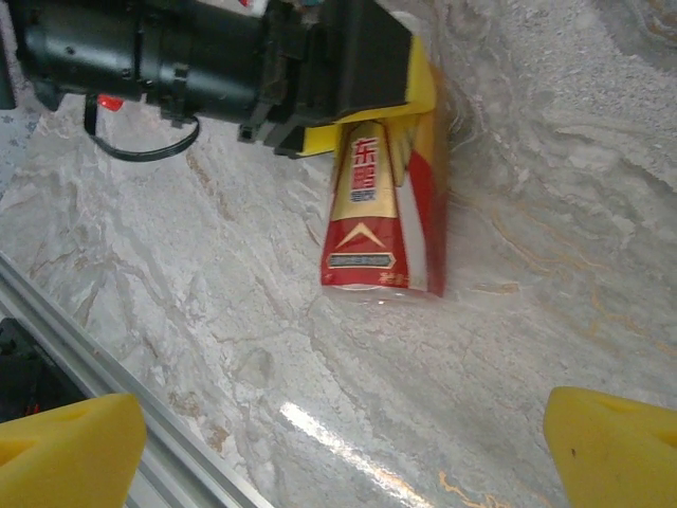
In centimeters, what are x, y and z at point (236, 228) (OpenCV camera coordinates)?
(-8.8, -2.2, 35.1)

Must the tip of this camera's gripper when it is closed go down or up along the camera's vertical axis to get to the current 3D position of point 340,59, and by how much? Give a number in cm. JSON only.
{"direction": "up", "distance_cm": 12.6}

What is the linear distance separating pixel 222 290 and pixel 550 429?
28.9 centimetres

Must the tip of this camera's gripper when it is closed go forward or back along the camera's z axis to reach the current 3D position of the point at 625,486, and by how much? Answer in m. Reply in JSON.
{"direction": "back", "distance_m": 0.024}

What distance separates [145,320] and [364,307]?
220mm

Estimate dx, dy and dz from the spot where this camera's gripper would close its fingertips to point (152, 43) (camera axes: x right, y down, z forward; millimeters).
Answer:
(-80, -124, 79)

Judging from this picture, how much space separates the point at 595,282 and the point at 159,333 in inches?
13.27

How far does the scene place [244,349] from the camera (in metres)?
0.319

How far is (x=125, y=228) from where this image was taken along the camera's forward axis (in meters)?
0.423

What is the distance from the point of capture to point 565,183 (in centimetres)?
24.0

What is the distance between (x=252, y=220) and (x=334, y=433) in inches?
7.00

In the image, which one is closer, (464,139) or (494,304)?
(494,304)

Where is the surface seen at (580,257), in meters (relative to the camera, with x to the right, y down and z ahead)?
(0.134, 0.002, 0.228)

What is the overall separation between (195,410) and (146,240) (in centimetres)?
17.3

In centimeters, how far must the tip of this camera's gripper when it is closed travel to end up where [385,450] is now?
18.4

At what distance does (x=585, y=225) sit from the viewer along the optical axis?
0.231 m

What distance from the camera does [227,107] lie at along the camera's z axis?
0.196m

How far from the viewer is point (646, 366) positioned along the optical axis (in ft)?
0.669

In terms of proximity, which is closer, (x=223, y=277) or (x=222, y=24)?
(x=222, y=24)

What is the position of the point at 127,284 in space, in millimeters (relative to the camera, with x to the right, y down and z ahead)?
(-208, 29, 401)

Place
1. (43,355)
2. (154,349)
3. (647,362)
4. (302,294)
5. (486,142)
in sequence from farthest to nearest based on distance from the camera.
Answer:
1. (43,355)
2. (154,349)
3. (302,294)
4. (486,142)
5. (647,362)

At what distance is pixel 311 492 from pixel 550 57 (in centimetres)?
32.1

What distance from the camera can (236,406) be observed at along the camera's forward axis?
0.311 meters

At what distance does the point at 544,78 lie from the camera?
0.851 feet

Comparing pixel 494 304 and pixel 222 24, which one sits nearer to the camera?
pixel 222 24

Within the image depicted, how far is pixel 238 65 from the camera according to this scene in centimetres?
18.4

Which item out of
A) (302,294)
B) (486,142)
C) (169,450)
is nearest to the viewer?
(486,142)
